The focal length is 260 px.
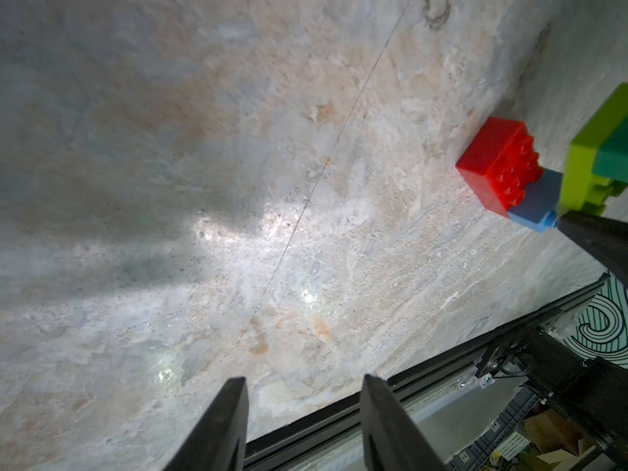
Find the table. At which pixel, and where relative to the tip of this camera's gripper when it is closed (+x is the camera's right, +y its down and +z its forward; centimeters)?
(174, 205), offset (-4.7, -6.2, 0.1)

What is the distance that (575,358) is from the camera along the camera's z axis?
0.374 meters

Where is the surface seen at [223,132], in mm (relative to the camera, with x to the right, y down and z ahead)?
(-32, -34, 93)

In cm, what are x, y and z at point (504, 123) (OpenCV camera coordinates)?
(10.5, -5.8, 15.1)

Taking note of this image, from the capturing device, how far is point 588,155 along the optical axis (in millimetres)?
130

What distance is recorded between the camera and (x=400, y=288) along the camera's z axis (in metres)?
0.198

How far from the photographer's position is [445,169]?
0.160 m

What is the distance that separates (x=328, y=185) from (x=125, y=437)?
16.2 cm

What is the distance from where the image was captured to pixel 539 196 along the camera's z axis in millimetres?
165

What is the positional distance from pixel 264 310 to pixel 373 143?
0.097 metres

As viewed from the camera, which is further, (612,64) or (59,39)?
(612,64)

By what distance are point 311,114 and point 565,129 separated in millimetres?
212

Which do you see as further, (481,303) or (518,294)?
(518,294)

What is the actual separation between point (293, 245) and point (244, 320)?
4.6 centimetres

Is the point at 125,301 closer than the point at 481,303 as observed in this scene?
Yes

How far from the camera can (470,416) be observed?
0.557 metres

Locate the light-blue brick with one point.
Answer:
(533, 205)

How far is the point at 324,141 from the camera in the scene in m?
0.114

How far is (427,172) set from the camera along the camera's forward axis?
154mm
